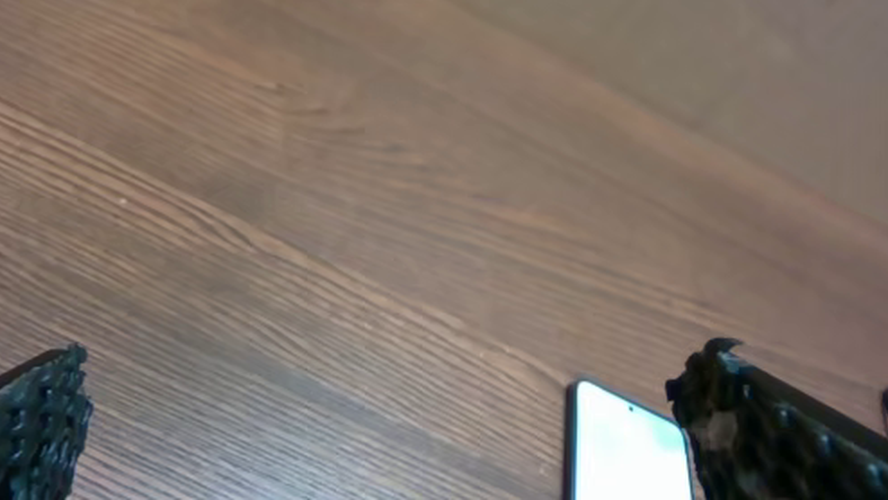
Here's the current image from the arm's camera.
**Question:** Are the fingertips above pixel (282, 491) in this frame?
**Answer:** Yes.

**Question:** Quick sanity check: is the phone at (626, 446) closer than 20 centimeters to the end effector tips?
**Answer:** No.

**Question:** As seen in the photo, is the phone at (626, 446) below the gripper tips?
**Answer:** Yes.

